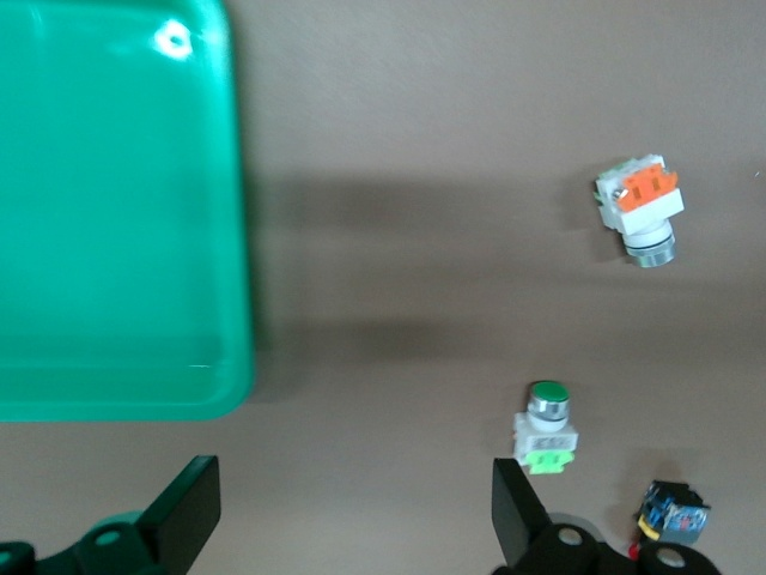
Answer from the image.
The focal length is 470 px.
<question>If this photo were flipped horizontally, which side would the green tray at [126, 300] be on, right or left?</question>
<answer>right</answer>
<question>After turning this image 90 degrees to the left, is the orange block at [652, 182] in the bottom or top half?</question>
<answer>top</answer>
